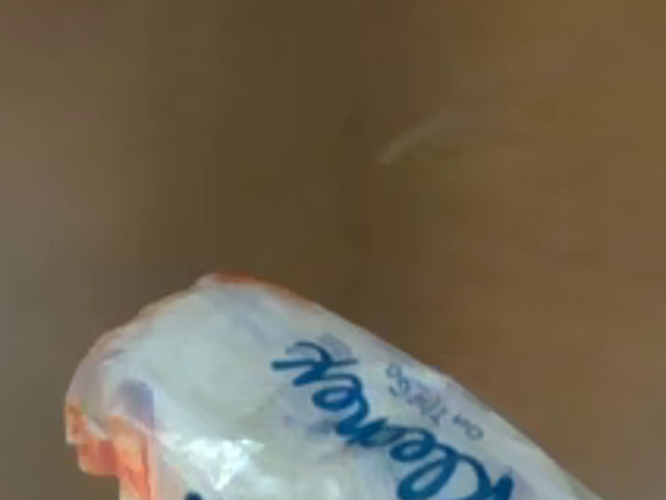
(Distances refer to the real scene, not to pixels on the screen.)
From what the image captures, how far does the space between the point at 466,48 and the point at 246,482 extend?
0.304 ft

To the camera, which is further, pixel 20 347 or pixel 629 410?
pixel 20 347

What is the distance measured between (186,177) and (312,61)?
3.0 centimetres

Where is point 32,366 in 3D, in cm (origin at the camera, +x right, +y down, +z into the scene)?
(-5.4, 2.2, 19.2)

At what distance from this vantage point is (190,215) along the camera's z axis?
7.05 inches

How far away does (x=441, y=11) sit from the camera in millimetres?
162

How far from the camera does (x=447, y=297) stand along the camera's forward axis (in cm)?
16.7

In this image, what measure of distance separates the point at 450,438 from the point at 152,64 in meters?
0.109

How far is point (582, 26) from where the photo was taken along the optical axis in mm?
156

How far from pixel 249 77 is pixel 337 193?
0.079 feet

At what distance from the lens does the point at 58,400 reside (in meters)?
0.192

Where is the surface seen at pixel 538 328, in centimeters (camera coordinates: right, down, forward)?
(3.4, 1.3, 16.4)

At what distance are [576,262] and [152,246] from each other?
0.240ft

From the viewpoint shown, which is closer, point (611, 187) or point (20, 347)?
point (611, 187)

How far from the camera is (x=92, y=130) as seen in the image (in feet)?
0.599

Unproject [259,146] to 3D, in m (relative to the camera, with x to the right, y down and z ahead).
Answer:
(-0.012, -0.017, 0.174)

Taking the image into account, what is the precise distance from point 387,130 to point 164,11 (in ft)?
0.140

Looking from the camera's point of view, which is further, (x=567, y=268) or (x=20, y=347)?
(x=20, y=347)

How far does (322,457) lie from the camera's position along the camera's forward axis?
8.8 cm

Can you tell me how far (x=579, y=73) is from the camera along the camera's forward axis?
157 mm

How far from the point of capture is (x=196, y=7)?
0.174 metres
